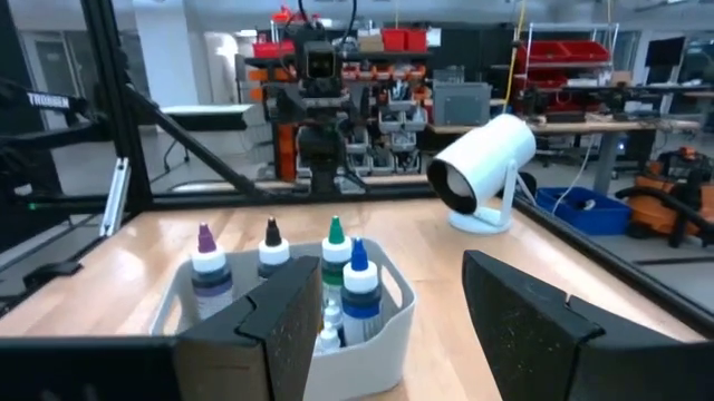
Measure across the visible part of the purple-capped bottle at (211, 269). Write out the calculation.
Physical span ≈ 3.1 cm
Endpoints: (193, 272), (229, 267)
Apparent span = √((229 − 193)² + (272 − 267)²) = 36 px
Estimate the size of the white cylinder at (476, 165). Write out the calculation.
Physical span ≈ 17.4 cm
Endpoints: (440, 195), (527, 126)
Apparent span = √((527 − 440)² + (195 − 126)²) = 111 px
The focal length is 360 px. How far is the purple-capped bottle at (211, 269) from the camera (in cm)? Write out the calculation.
Depth = focal length × physical span / apparent span = 360 × 3.1 / 36 = 31.0 cm
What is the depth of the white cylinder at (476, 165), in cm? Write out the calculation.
Depth = focal length × physical span / apparent span = 360 × 17.4 / 111 = 56.4 cm
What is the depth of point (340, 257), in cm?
33.7
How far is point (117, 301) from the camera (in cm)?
41.8
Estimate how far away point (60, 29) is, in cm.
364.1
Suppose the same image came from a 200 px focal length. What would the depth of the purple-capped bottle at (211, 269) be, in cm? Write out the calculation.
Depth = focal length × physical span / apparent span = 200 × 3.1 / 36 = 17.2 cm
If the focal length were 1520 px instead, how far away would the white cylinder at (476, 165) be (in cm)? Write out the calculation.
Depth = focal length × physical span / apparent span = 1520 × 17.4 / 111 = 238.3 cm
